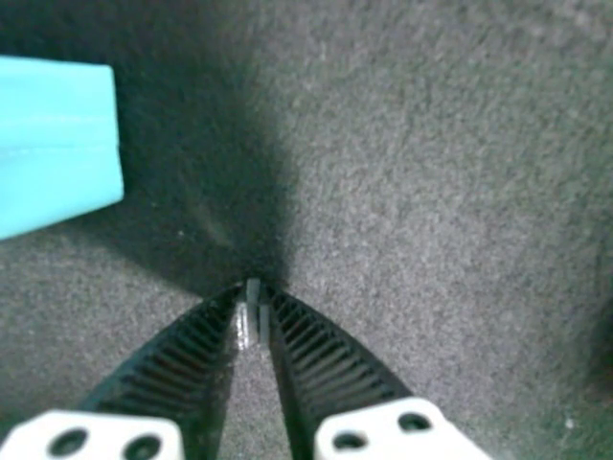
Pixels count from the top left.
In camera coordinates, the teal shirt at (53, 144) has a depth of 11.5 cm.
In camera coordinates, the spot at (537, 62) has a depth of 11.9 cm.
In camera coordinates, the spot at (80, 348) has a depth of 15.4 cm.
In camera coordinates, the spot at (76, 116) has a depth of 11.6 cm.
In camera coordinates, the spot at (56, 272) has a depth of 14.4 cm.
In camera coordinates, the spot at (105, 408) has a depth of 7.8 cm.
